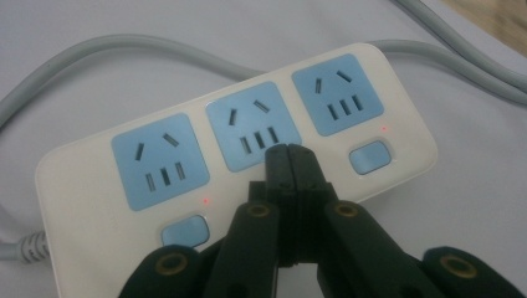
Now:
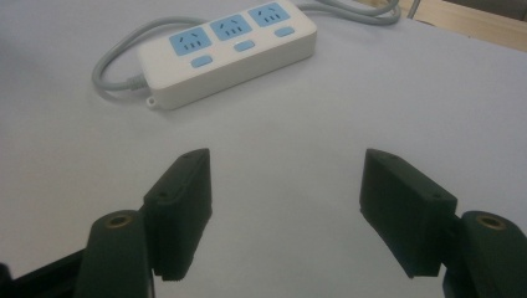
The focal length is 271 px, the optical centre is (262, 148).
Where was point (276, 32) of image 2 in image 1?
[354, 158]
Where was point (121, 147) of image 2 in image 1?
out of view
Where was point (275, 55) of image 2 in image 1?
hidden
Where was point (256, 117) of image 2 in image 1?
out of view
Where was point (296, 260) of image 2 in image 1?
out of view
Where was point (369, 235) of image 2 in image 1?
out of view
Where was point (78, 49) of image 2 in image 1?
out of view
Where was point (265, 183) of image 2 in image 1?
out of view
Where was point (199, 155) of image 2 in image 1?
on the gripper
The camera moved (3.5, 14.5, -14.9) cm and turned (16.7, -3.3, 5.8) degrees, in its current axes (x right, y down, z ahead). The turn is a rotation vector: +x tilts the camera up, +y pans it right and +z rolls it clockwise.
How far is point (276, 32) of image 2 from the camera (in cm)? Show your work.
Same point in image 1: (354, 158)
Lens distortion: small
With the camera's turn undone = (354, 158) rotated by (-16.7, 3.3, -5.8) degrees = (382, 230)
Parallax in y = 230 - 32 = 198 px
Pixels from centre = 230 - 148 = 82 px
Depth = (focal length * move down - pixels from centre * move ahead) / parallax = (271 * 14.5 - 82 * (-14.9)) / 198 = (3929.5 - (-1221.8)) / 198 = 5151.3 / 198 = 26.0 cm
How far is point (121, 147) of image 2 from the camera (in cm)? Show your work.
Same point in image 1: out of view, so can't triangulate
Depth: about 23.2 cm
